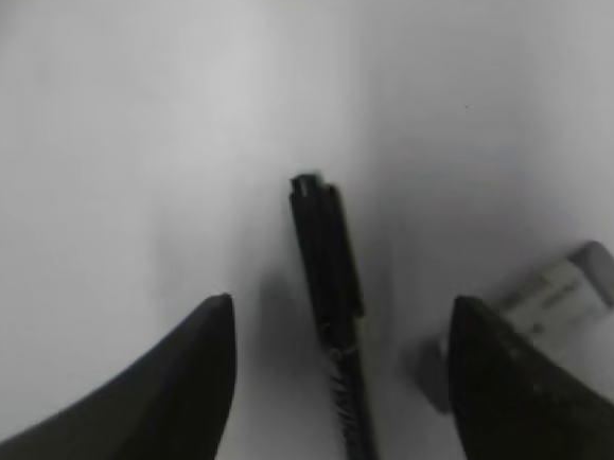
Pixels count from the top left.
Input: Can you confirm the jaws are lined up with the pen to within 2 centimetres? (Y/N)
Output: Y
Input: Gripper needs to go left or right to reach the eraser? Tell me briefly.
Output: The eraser? right.
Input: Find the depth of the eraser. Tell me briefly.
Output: Close to 15.2 centimetres.
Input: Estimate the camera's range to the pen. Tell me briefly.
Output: About 15.0 centimetres from the camera.
